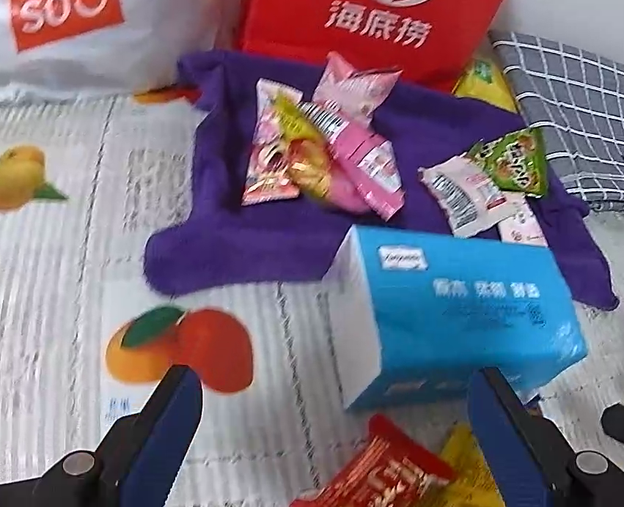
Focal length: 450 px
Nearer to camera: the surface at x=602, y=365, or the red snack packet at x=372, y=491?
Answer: red snack packet at x=372, y=491
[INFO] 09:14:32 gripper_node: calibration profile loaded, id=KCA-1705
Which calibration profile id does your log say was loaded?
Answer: The log gives the calibration profile id as KCA-1705.
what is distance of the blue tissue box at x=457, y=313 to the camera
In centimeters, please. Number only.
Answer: 22.7
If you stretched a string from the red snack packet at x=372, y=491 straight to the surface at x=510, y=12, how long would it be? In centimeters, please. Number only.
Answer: 57.5
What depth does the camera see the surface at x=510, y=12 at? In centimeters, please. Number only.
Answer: 49.1
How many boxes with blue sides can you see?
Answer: I can see one box with blue sides.
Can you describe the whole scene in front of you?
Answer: I see a pale tablecloth printed with fruit, with a purple cloth lying on it and several colourful snack packets on top. A blue and white box sits near the middle right, with a red packet and a yellow one closer to my gripper. At the back there are a red bag, a white bag and a grey checked cloth.
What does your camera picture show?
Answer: It shows snack packets, a box, bags and cloths spread over a fruit-patterned tablecloth, with my gripper's fingers at the bottom edge.
